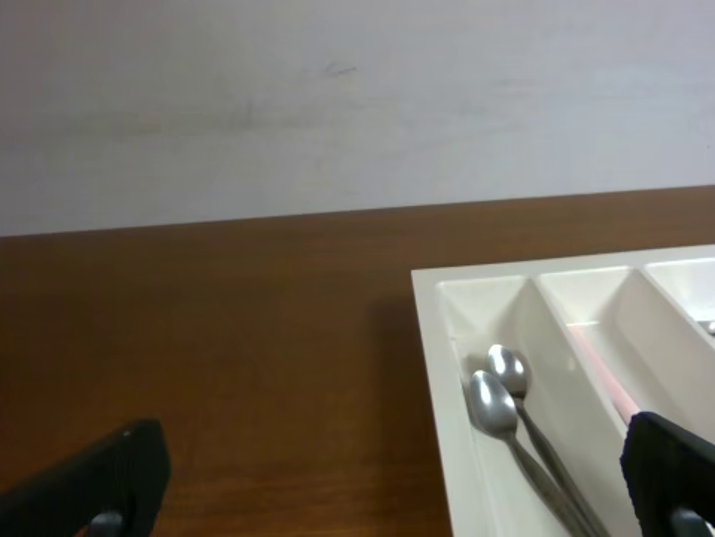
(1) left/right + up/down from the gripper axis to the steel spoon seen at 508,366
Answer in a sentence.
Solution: Move 0.074 m to the right and 0.128 m down.
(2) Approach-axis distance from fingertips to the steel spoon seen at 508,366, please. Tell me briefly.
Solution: Approx. 0.191 m.
